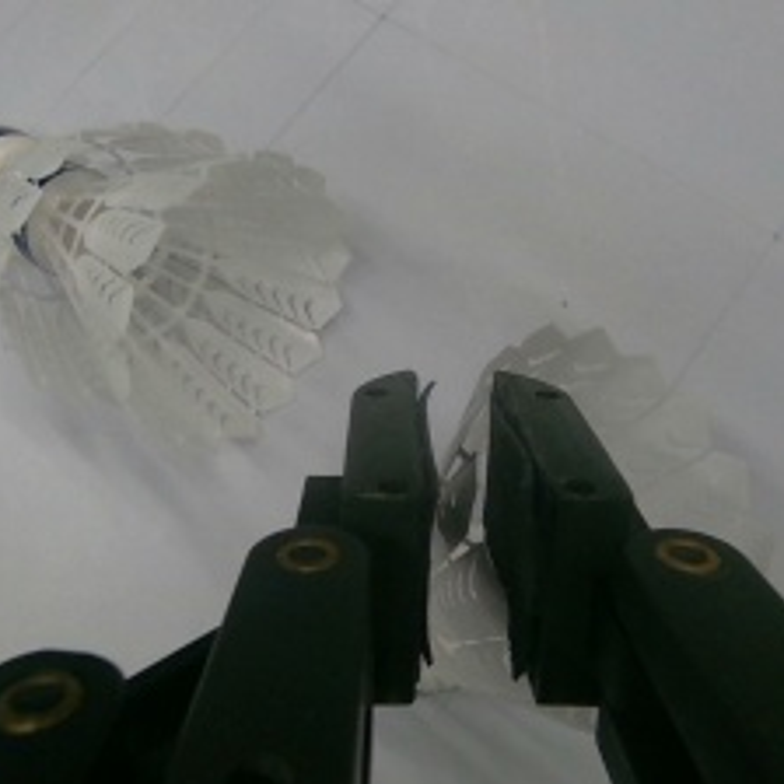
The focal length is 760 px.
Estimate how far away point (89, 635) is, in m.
0.170
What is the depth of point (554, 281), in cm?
18.3
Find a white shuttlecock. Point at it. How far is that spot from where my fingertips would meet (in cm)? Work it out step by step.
Where the fingertips would meet: pixel (454, 464), depth: about 11.2 cm
White shuttlecock: pixel (113, 257), depth: about 13.5 cm
Ahead = object depth - fingertip depth = 13.5 - 11.2 = 2.3 cm
Right of the fingertips: about -5.9 cm
Down from the fingertips: about -3.5 cm
Total distance = sqrt(ahead^2 + right^2 + down^2) = sqrt(2.3^2 + (-5.9)^2 + (-3.5)^2) = 7.2 cm
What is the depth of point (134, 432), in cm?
18.2
